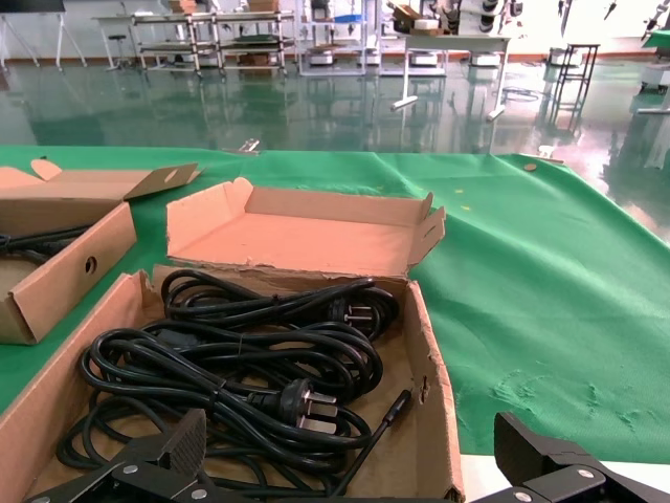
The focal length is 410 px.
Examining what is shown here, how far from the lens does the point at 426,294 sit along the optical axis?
1.282 feet

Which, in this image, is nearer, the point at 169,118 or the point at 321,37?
the point at 169,118

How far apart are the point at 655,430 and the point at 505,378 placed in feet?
0.312

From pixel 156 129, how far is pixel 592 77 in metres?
4.218

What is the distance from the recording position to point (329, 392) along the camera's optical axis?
0.286 metres

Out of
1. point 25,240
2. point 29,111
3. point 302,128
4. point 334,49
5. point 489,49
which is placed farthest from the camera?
point 334,49

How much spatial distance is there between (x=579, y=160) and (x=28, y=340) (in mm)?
2790

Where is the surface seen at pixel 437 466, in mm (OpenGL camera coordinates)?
(52, -110, -211)

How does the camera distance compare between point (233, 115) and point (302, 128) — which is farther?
point (233, 115)

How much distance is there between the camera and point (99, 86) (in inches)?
164.91

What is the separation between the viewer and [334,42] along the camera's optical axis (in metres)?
4.144

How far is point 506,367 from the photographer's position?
0.316 metres

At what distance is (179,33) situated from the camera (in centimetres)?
456.2

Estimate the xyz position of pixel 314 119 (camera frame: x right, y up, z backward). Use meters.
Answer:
(-0.174, 1.026, -3.151)

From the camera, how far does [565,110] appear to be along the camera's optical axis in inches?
129.31

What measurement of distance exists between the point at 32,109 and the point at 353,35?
3034 mm

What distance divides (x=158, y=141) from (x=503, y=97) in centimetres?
288.3

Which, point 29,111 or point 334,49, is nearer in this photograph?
point 29,111

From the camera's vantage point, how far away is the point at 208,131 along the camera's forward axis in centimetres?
298.3

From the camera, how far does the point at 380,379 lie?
11.48 inches

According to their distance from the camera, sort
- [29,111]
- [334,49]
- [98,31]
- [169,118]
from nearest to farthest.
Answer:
1. [169,118]
2. [29,111]
3. [334,49]
4. [98,31]

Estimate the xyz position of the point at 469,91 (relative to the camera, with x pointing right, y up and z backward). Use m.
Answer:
(1.217, 1.488, -3.752)

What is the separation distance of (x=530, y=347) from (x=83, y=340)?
0.339 m
